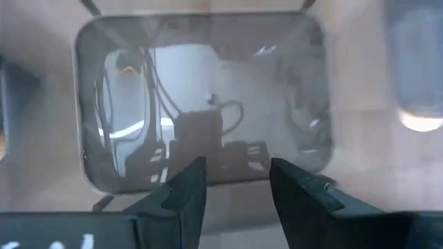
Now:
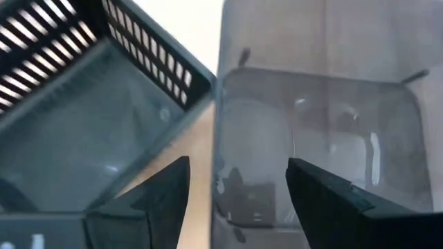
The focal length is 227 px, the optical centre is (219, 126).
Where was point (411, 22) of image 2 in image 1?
out of view
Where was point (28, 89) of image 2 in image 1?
out of view
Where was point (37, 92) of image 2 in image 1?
out of view
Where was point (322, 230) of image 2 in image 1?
on the gripper
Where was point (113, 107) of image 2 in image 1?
out of view
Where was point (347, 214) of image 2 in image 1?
on the gripper
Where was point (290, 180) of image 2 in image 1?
on the gripper
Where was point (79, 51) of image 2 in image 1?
out of view
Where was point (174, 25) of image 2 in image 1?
out of view
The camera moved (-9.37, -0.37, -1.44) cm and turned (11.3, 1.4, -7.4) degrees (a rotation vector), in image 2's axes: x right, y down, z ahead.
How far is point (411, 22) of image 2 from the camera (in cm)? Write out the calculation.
In image 1: out of view, so can't triangulate
Depth ≈ 20.5 cm
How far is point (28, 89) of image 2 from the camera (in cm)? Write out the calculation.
In image 1: out of view, so can't triangulate
Depth ≈ 14.2 cm
